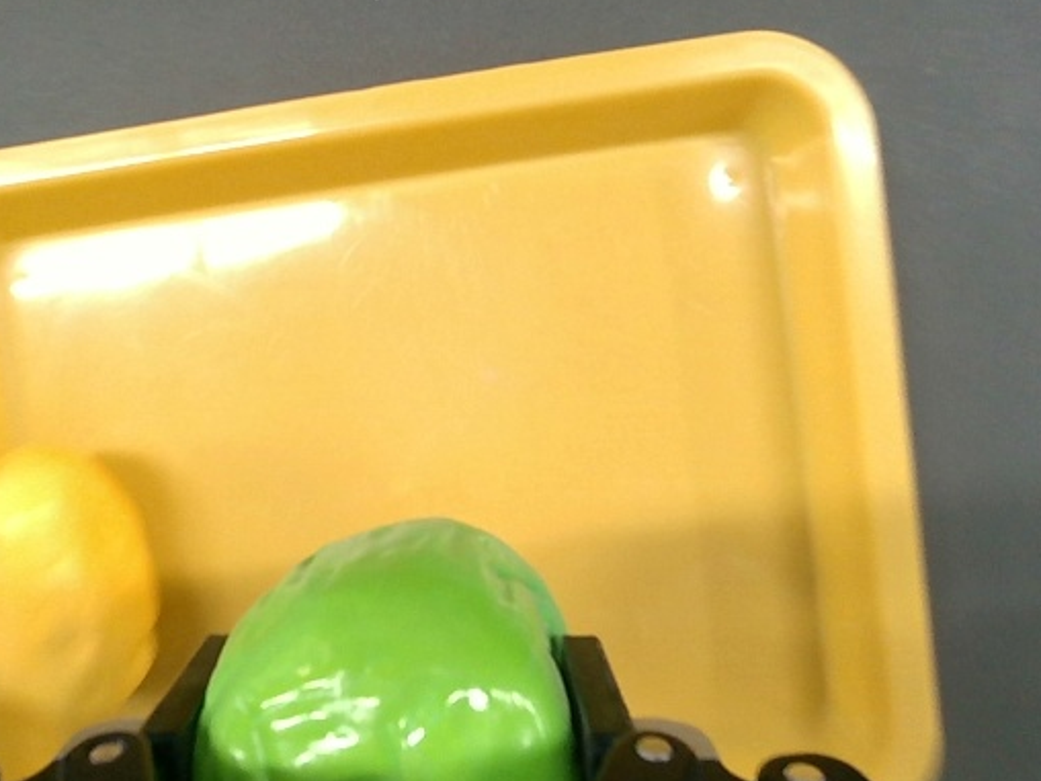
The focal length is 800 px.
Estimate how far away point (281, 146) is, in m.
0.258
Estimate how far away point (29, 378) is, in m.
0.284
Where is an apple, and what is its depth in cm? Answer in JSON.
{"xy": [386, 718], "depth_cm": 11.9}
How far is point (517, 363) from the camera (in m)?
0.278
